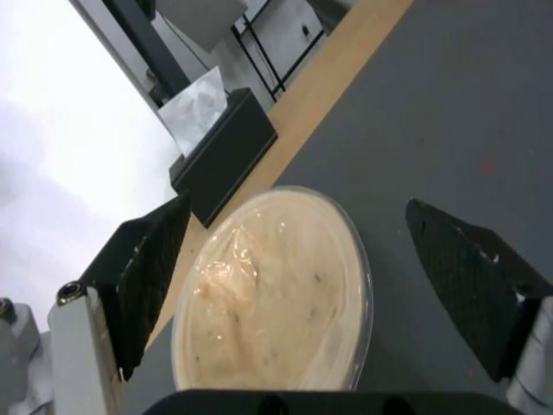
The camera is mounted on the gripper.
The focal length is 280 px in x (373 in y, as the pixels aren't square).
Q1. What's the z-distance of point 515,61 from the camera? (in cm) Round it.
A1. 27 centimeters or so.

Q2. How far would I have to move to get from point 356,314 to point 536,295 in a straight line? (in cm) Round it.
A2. Around 8 centimeters, point to point.

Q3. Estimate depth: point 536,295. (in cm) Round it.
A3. 7 centimeters, roughly.

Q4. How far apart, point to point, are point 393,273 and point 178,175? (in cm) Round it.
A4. ~40 centimeters

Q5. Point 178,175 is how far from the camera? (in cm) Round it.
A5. That's 50 centimeters.

